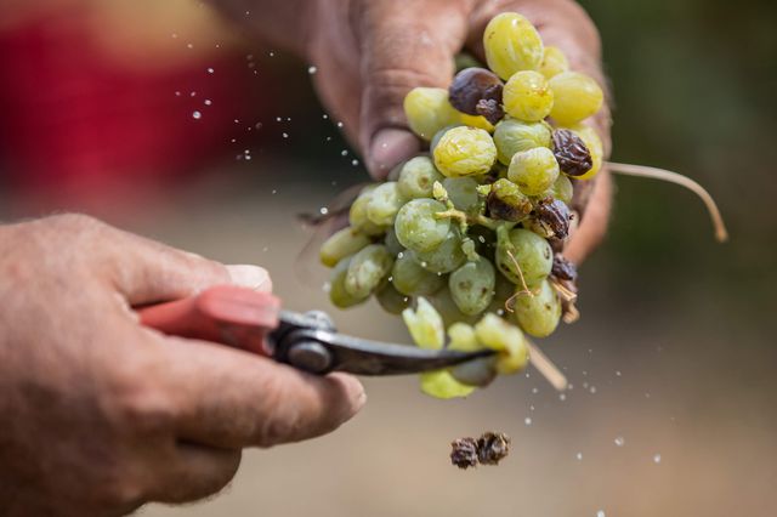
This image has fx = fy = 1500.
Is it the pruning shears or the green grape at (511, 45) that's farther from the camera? The green grape.
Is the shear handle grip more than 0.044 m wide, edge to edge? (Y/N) N.
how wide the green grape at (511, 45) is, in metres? 0.020 m.
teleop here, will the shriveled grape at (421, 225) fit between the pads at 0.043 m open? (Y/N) Y.
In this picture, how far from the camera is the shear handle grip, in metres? 0.455 m.
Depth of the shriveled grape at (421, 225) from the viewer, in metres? 0.512 m.
